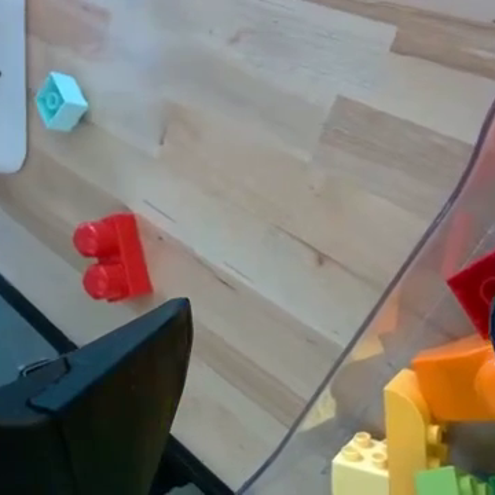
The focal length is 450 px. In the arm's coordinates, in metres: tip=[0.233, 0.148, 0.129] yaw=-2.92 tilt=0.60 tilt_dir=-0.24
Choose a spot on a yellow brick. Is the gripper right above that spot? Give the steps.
Yellow brick: at (359, 465)
Going straight down, the gripper lands at: (464, 263)
Gap right in the picture ≈ -0.045 m
Gap up in the picture ≈ -0.107 m
Picture right, in the arm's axes = (cos(yaw), sin(yaw)) = (cos(-2.92), sin(-2.92)) = (-0.976, -0.220)
Picture up, in the arm's axes = (-sin(yaw), cos(yaw)) = (0.220, -0.976)
Move = gap right × picture right + gap up × picture up = -0.045 × (-0.976, -0.220) + (-0.107) × (0.220, -0.976) = (0.020, 0.114) m
Goal = tip + move = (0.233, 0.148) + (0.020, 0.114) = (0.253, 0.262) m
Distance to move = √(0.020² + 0.114²) = 0.116 m
Lined up (within 0.02 m)? 0.116 ≥ 0.02, so no
